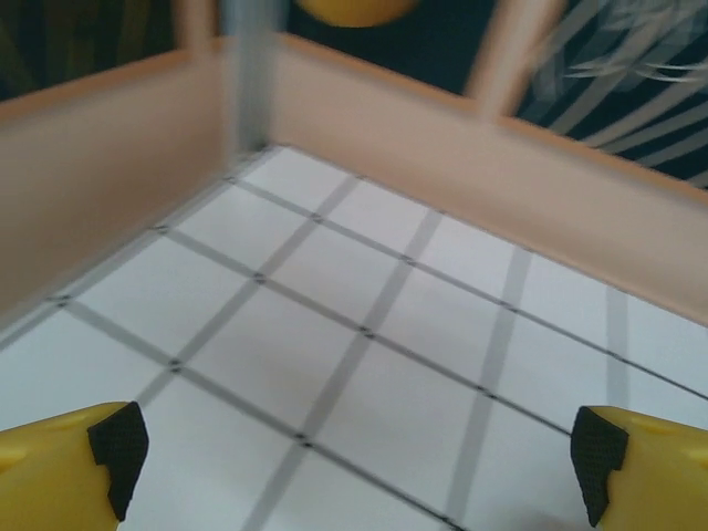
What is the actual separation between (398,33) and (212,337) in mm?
329

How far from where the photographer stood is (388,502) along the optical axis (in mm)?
257

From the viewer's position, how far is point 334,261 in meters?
0.40

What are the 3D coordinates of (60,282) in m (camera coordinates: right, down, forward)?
(-0.218, 0.011, 0.324)

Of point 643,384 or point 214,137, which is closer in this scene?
point 643,384

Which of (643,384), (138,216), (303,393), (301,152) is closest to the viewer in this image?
(303,393)

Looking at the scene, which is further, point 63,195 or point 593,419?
point 63,195

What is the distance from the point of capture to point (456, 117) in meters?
0.44

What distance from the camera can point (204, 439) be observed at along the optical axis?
26.3cm

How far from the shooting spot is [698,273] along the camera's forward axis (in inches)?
16.70

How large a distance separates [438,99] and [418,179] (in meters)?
0.09

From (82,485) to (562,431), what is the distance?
323 mm

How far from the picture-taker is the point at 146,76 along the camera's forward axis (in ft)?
1.22

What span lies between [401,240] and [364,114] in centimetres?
15.0

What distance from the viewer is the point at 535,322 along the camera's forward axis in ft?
1.28

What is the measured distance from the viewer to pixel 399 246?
42.9 centimetres

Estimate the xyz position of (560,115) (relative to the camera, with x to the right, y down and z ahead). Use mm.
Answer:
(193, -141, 401)
